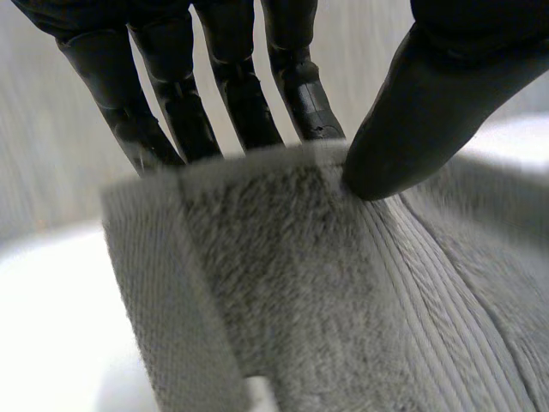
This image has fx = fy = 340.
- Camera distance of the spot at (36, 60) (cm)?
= 47.4
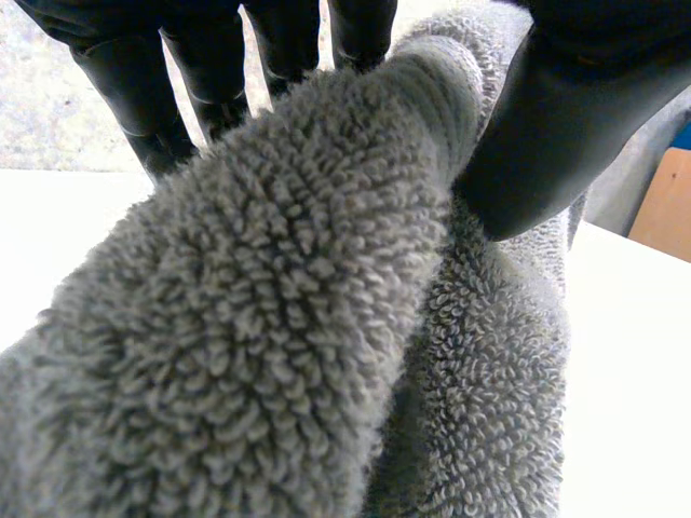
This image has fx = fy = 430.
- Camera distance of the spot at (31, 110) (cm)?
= 58.4
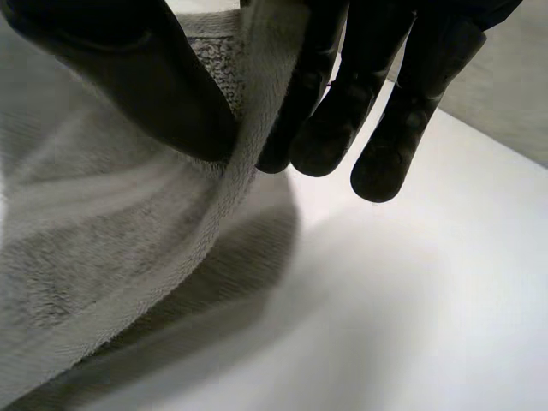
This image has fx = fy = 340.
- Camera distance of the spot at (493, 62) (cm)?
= 52.8
